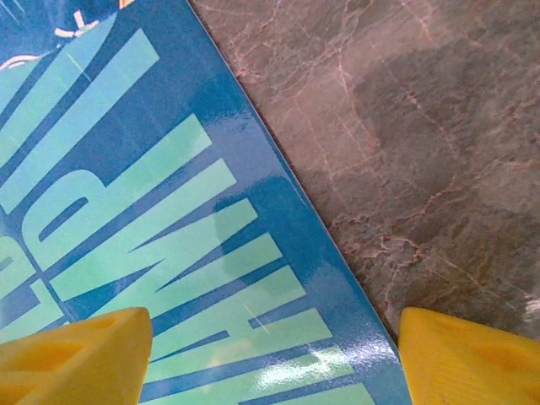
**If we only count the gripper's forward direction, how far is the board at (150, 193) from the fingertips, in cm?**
Around 3 cm to go.

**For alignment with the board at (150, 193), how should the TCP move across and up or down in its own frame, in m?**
Shift 0.04 m to the left and 0.03 m up.

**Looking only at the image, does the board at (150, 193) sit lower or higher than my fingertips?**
In the image, the board at (150, 193) appears higher than the fingertips.

